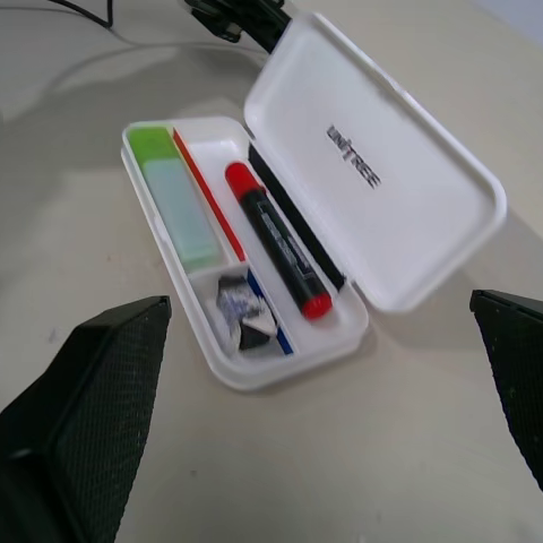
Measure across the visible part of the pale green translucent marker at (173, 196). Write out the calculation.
True span ≈ 2.5 cm
Opposite edges: (156, 204), (194, 188)
Span in the image = sqrt((194 - 156)^2 + (204 - 188)^2) = 41 px
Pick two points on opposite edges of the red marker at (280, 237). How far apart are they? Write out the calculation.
True span ≈ 1.7 cm
Opposite edges: (265, 247), (290, 232)
Span in the image = sqrt((290 - 265)^2 + (247 - 232)^2) = 29 px
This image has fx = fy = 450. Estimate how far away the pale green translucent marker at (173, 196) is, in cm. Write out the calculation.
Distance = focal length * true span / span in the image = 450 * 2.5 / 41 = 27.4 cm
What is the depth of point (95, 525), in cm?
6.3
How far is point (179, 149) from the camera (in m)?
0.291
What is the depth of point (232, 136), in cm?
31.5
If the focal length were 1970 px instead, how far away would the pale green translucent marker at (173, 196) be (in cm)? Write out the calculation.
Distance = focal length * true span / span in the image = 1970 * 2.5 / 41 = 120.1 cm
